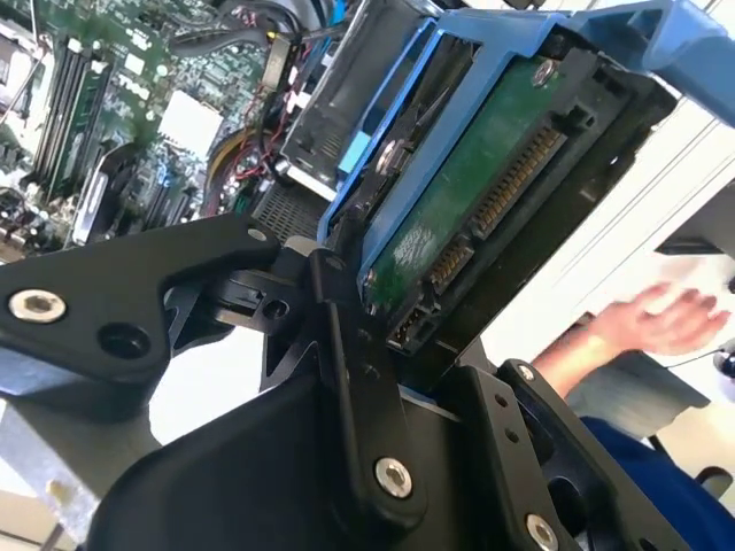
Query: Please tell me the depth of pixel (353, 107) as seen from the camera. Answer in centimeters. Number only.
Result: 30.2
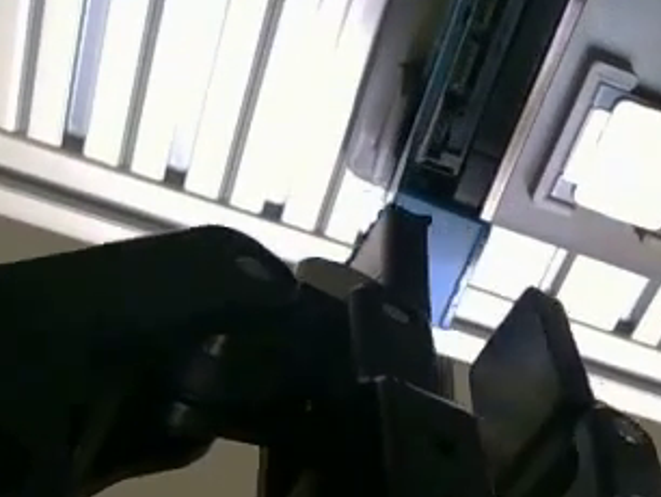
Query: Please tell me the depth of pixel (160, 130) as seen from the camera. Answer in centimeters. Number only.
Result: 34.5
